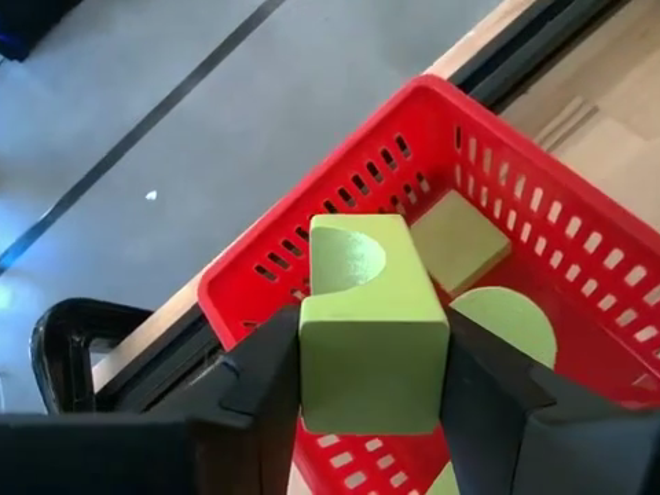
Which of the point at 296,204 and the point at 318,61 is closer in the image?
the point at 296,204

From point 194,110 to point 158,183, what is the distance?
260mm

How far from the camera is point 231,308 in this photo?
6.41 inches

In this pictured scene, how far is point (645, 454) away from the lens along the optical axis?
0.04m

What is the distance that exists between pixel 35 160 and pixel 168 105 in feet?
2.05

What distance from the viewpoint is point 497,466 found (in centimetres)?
7.1

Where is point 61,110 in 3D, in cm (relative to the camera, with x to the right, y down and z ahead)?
(-103.4, -52.6, 169.3)

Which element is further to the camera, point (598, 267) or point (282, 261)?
point (282, 261)

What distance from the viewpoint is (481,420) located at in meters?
0.07

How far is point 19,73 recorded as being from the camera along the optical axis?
74.94 inches

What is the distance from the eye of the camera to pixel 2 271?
1.54 metres

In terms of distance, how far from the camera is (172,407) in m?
0.06

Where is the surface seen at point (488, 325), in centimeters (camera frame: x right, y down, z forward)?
(4.0, 2.0, 11.2)

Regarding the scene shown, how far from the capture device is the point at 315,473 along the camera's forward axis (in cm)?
12.6

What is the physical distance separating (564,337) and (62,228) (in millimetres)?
1655

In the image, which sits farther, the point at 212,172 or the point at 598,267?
the point at 212,172

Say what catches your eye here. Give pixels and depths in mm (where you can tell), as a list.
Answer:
- red bin (337, 206)
- light green block (363, 310): 88 mm

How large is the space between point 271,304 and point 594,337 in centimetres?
12.0
